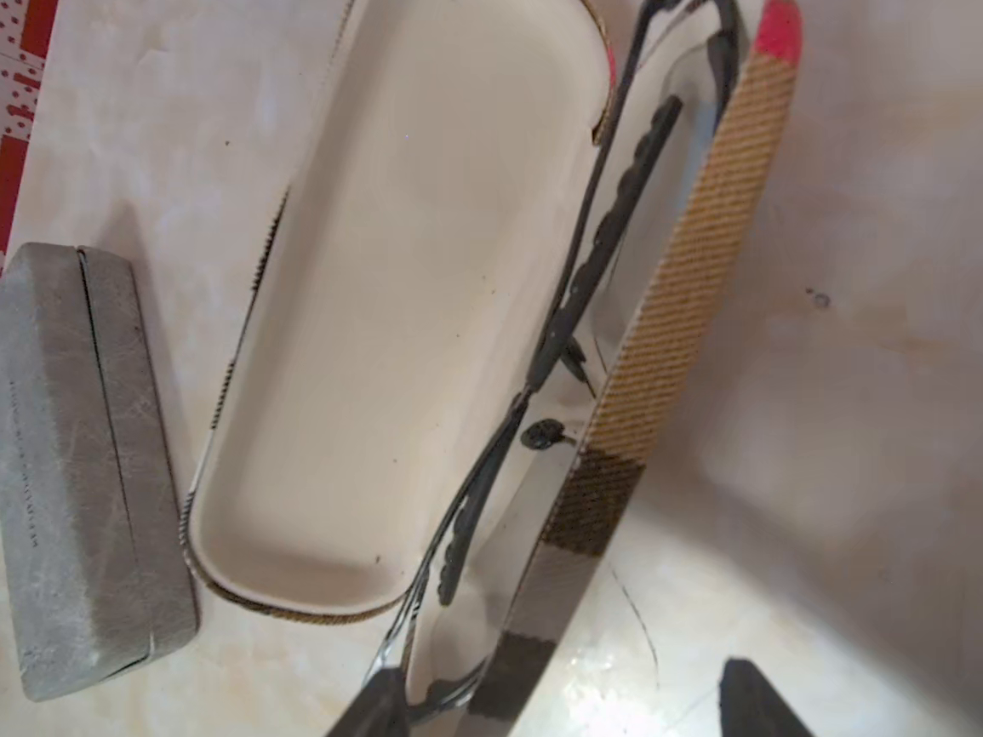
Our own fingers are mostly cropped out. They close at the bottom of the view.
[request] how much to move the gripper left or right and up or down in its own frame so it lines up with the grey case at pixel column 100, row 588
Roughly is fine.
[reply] 16 cm left, 6 cm down.
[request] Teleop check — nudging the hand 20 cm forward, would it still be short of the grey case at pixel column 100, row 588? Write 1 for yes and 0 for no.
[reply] 0
